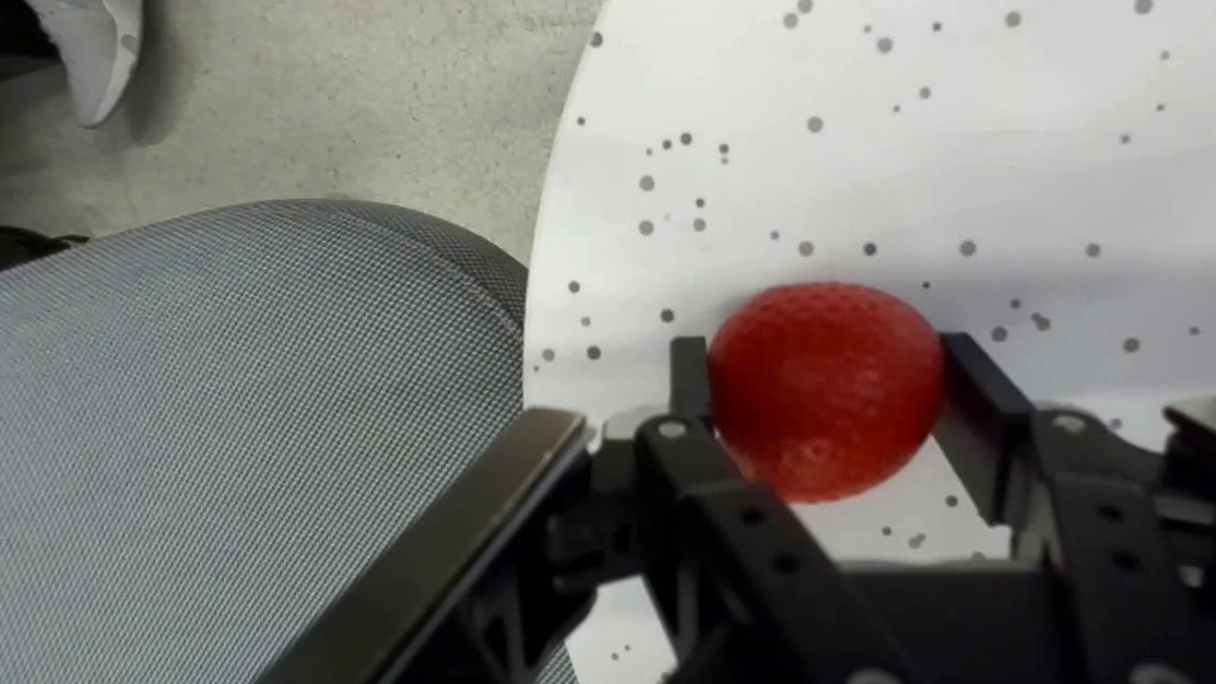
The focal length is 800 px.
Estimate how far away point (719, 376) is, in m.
0.15
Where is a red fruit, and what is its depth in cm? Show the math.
Location: (823, 352)
Opposite edges: (817, 283), (840, 497)
Size in pixels = √((840 - 817)² + (497 - 283)²) = 215 px
Physical size ≈ 4.1 cm
Distance from the camera = focal length · physical size / size in pixels = 800 · 4.1 / 215 = 15.3 cm
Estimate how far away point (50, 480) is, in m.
0.33
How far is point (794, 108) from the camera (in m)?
0.16
